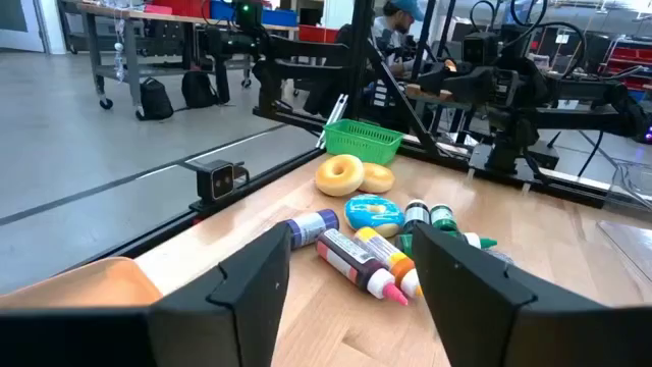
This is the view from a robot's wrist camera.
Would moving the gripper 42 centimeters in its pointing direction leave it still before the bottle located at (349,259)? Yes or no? No
